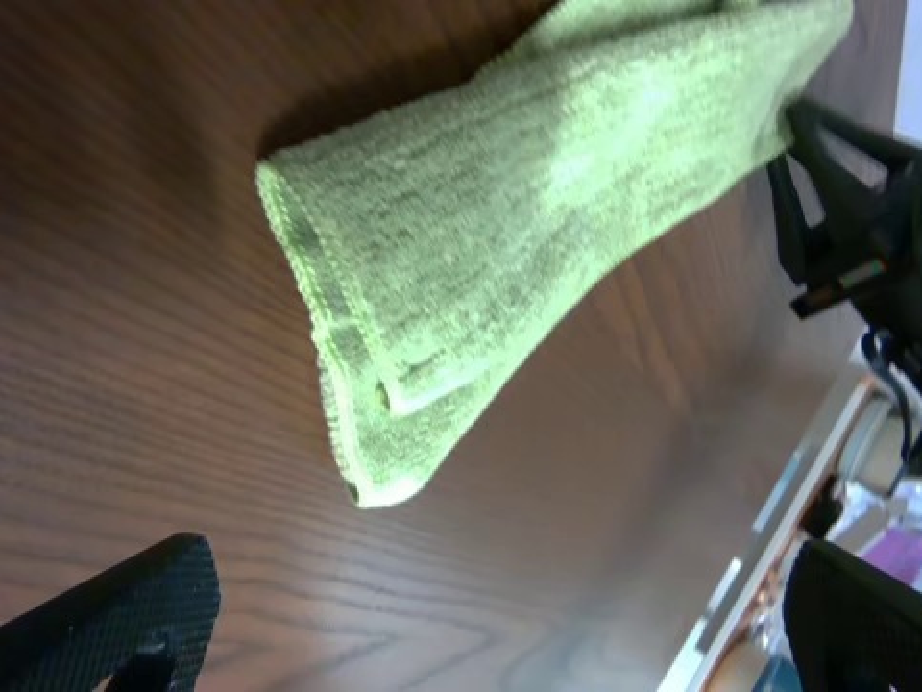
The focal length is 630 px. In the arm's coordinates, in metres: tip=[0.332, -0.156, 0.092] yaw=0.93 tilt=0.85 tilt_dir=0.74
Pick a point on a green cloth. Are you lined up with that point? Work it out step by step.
Green cloth: pixel (458, 212)
Spot straight below the gripper: (176, 321)
Offset right in the picture ~ 0.065 m
Offset up in the picture ~ 0.018 m
Picture right, in the arm's axes = (cos(yaw), sin(yaw)) = (cos(0.93), sin(0.93)) = (0.598, 0.802)
Picture up, in the arm's axes = (-sin(yaw), cos(yaw)) = (-0.802, 0.598)
Move = offset right * picture right + offset up * picture up = 0.065 * (0.598, 0.802) + 0.018 * (-0.802, 0.598) = (0.024, 0.063) m
Target = tip + move = (0.332, -0.156) + (0.024, 0.063) = (0.356, -0.093) m
Length of the move = sqrt(0.024**2 + 0.063**2) = 0.067 m
Lined up (within 0.02 m)? 0.067 >= 0.02, so no
